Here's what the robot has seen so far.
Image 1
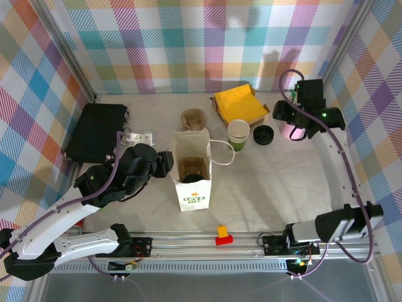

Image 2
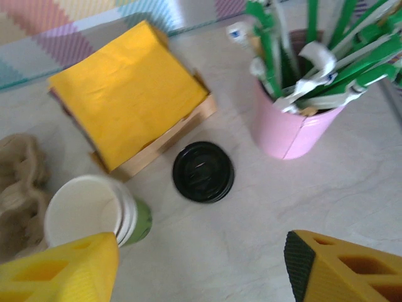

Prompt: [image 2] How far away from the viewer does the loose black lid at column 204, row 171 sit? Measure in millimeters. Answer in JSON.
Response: {"answer_mm": 370}

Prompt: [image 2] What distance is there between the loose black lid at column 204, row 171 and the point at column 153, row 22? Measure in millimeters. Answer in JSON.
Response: {"answer_mm": 319}

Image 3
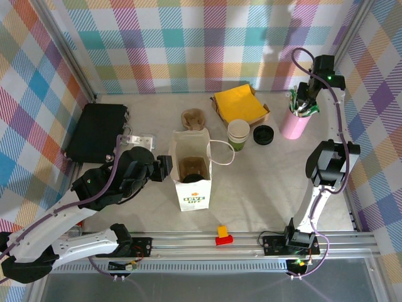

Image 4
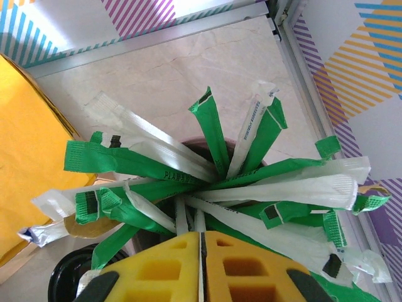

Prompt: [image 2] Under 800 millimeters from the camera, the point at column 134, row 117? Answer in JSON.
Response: {"answer": true}

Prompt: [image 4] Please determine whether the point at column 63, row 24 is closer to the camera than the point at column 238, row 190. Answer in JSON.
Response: {"answer": false}

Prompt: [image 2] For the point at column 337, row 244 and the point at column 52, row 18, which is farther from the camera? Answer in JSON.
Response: {"answer": "point at column 52, row 18"}

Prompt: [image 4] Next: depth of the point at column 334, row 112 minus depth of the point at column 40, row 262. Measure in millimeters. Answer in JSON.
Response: {"answer_mm": 57}

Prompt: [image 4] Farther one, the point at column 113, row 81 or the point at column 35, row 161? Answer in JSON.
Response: {"answer": "point at column 113, row 81"}

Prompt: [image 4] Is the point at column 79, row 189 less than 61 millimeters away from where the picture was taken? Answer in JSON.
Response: {"answer": false}

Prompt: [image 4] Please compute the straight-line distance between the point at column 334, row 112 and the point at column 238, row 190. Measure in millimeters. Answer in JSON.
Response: {"answer_mm": 294}

